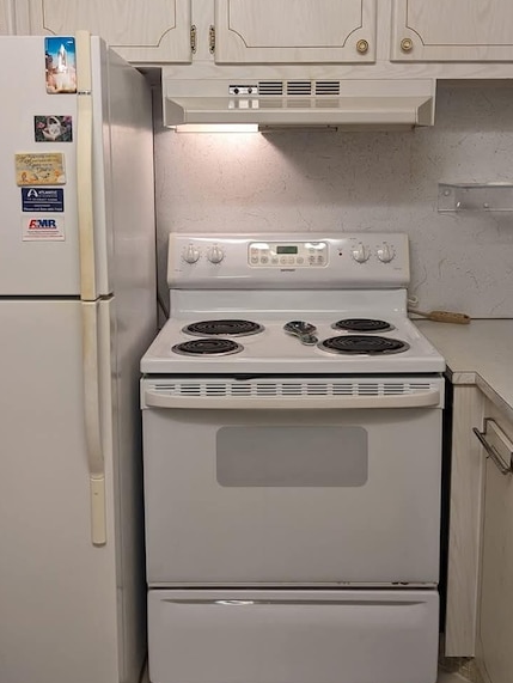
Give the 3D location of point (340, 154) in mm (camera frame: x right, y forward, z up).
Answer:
(279, 2581, 622)

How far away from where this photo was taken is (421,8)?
213 centimetres

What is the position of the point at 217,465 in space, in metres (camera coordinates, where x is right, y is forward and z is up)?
(-0.10, 2.09, -0.32)

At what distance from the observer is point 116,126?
6.18 ft

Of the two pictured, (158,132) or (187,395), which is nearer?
(187,395)

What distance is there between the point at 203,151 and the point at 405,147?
2.21 ft

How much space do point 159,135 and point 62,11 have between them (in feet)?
1.76

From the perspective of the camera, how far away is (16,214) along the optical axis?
5.69 feet

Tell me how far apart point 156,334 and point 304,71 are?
0.97 metres

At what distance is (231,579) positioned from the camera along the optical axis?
214cm

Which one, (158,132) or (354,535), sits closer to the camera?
(354,535)

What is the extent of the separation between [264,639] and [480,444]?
777mm

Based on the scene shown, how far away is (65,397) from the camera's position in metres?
1.83

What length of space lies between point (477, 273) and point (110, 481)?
1456 millimetres

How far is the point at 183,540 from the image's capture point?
2.12 m

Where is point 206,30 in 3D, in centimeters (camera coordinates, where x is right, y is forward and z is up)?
(-14, 217, 88)

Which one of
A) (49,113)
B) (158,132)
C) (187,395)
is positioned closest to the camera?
(49,113)

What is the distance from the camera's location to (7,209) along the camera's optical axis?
173 centimetres

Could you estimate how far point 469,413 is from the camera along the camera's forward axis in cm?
208

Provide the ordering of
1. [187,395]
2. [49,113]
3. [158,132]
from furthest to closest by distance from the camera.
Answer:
[158,132], [187,395], [49,113]

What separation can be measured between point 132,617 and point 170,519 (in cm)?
29

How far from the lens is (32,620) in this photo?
6.40 ft

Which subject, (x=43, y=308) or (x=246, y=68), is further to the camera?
(x=246, y=68)
